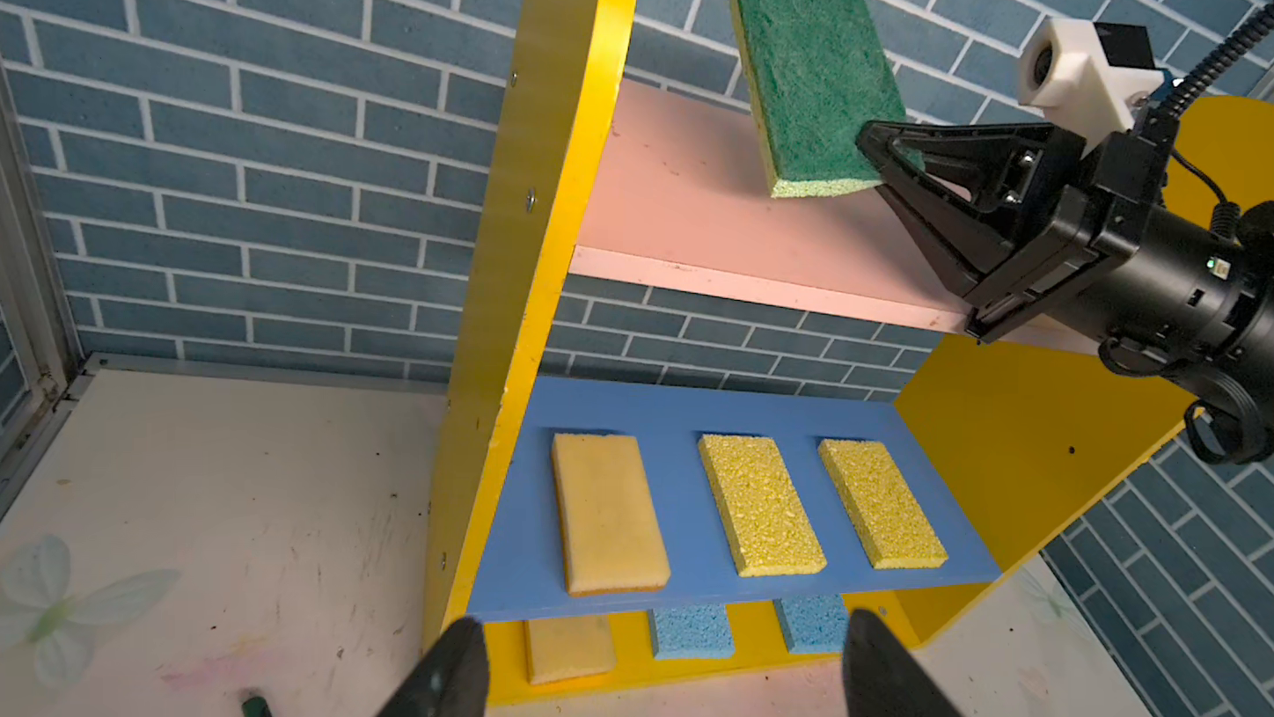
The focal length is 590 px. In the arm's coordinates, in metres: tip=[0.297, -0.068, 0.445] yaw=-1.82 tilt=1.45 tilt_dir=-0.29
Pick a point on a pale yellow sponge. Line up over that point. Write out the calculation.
Pale yellow sponge: pixel (772, 538)
Going straight down, the gripper lands: below the picture
Error right in the picture ~ 0.203 m
Error up in the picture ~ 0.244 m
Picture right, in the arm's axes = (cos(yaw), sin(yaw)) = (cos(-1.82), sin(-1.82)) = (-0.247, -0.969)
Picture up, in the arm's axes = (-sin(yaw), cos(yaw)) = (0.969, -0.247)
Move = error right * picture right + error up * picture up = 0.203 * (-0.247, -0.969) + 0.244 * (0.969, -0.247) = (0.186, -0.257) m
Target = tip + move = (0.297, -0.068) + (0.186, -0.257) = (0.483, -0.325) m
Length of the move = sqrt(0.186**2 + (-0.257)**2) = 0.317 m
Lined up before moving (within 0.02 m)? 0.317 >= 0.02, so no
